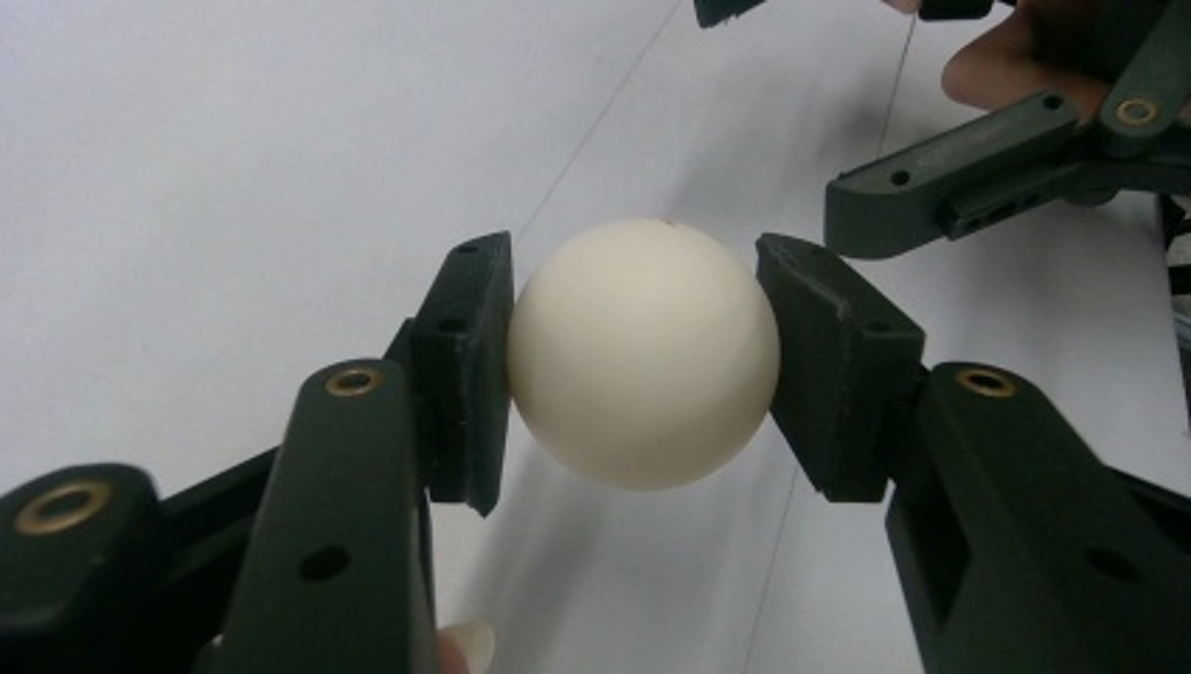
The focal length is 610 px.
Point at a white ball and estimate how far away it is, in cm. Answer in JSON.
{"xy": [641, 355], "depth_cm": 6.8}
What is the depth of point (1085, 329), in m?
0.19
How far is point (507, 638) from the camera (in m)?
0.12
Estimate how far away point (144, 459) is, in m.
0.13
